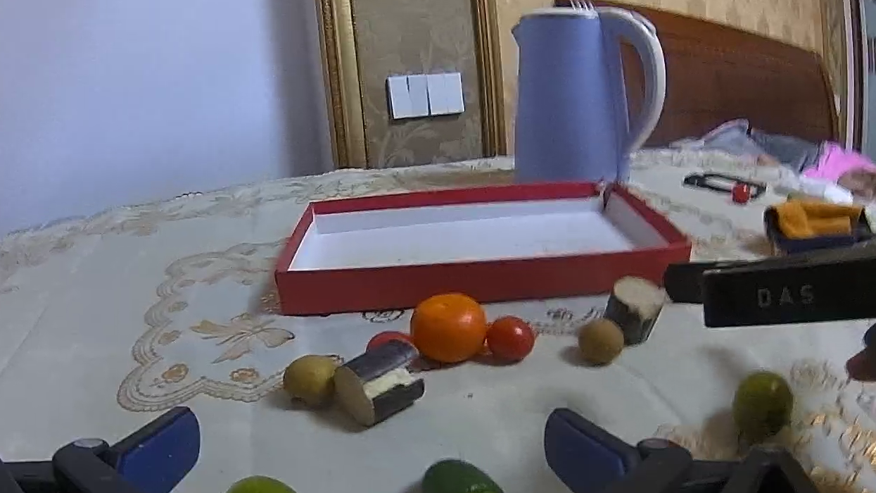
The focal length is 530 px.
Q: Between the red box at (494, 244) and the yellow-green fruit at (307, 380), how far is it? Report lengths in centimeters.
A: 26.3 centimeters
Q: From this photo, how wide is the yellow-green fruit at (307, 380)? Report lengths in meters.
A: 0.026 meters
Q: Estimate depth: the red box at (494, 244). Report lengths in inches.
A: 18.3 inches
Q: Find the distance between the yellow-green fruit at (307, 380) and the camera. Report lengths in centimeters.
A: 26.3 centimeters
